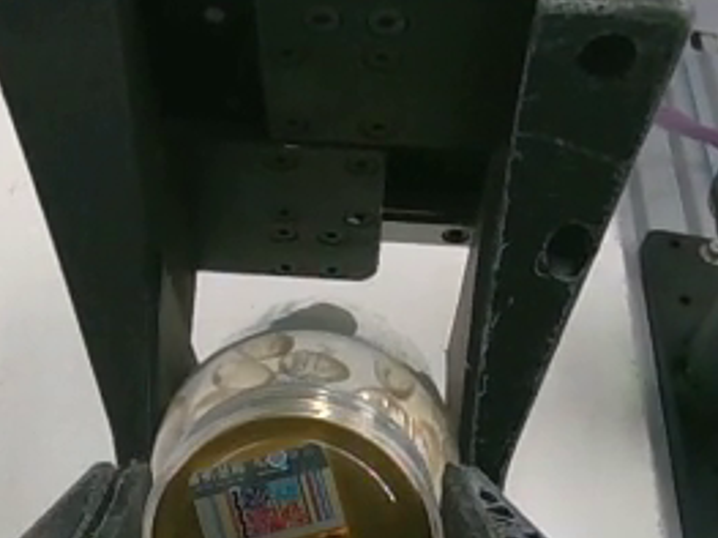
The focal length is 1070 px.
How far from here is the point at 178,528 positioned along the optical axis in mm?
136

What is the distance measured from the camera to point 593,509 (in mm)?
437

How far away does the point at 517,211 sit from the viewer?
16.7 centimetres

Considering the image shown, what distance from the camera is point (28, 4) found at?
5.84 inches

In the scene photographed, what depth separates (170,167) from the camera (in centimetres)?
19.1

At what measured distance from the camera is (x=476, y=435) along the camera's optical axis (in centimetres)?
18.1

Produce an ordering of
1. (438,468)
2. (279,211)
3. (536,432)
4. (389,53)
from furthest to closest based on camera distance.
(536,432)
(279,211)
(389,53)
(438,468)

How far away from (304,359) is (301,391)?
0.049 feet

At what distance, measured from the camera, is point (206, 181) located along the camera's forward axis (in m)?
0.203

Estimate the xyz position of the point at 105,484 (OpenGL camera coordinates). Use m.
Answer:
(-0.032, -0.027, -0.131)

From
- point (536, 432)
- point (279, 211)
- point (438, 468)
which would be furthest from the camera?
point (536, 432)

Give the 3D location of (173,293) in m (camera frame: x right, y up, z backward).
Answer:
(-0.034, -0.005, -0.192)

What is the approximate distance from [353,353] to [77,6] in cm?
6.3

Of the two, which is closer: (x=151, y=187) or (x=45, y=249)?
(x=151, y=187)

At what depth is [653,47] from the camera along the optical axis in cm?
14.9

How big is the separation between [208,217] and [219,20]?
1.87 inches

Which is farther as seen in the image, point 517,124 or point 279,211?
point 279,211

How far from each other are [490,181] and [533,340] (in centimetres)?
2.7

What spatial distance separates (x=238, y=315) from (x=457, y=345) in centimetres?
28.4

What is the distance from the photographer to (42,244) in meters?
0.479

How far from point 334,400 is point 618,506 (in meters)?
0.329

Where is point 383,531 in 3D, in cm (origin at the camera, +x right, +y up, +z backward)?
(0.3, -3.4, -13.7)
